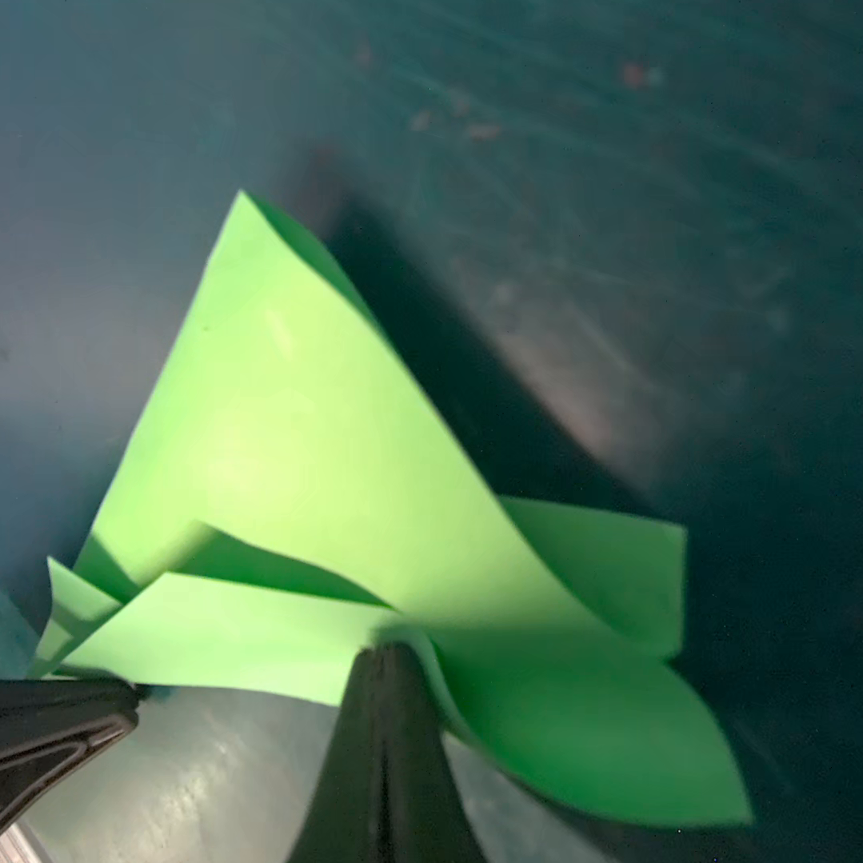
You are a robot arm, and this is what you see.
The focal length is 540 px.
Which direction and how far sideways to align the fingertips with the paper plane seen at (290, 441)? [inches]
Answer: 0.5 inches to the left, roughly.
In the direction the gripper is pointing, how far off is the paper plane seen at (290, 441)? [inches]
Answer: 0.6 inches or so.
